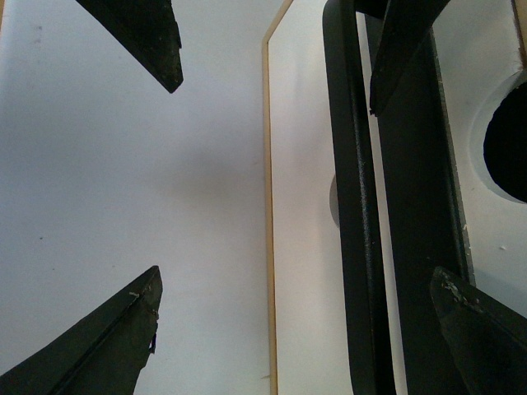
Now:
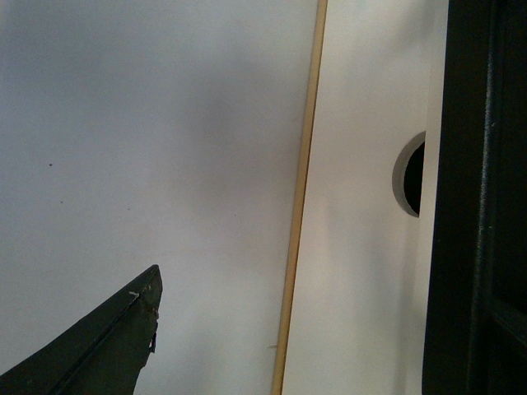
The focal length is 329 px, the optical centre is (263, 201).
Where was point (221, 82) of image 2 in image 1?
[184, 142]
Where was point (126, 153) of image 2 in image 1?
[106, 217]
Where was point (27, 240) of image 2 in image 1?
[25, 307]
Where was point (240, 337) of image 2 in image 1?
[233, 372]
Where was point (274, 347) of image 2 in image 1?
[267, 377]
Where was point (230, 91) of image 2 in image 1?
[193, 149]
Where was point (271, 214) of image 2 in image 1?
[246, 251]
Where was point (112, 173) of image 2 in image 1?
[96, 236]
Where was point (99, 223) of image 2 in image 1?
[88, 282]
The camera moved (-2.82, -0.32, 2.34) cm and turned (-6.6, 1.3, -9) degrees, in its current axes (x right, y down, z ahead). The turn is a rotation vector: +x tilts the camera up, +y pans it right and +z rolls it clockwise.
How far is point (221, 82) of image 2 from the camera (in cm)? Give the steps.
Same point in image 1: (184, 142)
Lens distortion: small
Without the rotation = (184, 142) rotated by (6.6, -1.3, 9) degrees = (187, 89)
Shift in x = 187 - 221 = -34 px
Pixels from centre = 187 - 263 = -76 px
Depth = (focal length * move right - pixels from centre * move ahead) / shift = (329 * (-2.82) - (-76) * 2.34) / (-34) = (-927.78 - (-177.84)) / (-34) = -749.94 / (-34) = 22.1 cm
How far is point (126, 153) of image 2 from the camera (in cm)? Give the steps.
Same point in image 1: (106, 217)
Lens distortion: small
Without the rotation = (106, 217) rotated by (6.6, -1.3, 9) degrees = (98, 153)
Shift in x = 98 - 126 = -28 px
Pixels from centre = 98 - 263 = -165 px
Depth = (focal length * move right - pixels from centre * move ahead) / shift = (329 * (-2.82) - (-165) * 2.34) / (-28) = (-927.78 - (-386.1)) / (-28) = -541.68 / (-28) = 19.3 cm
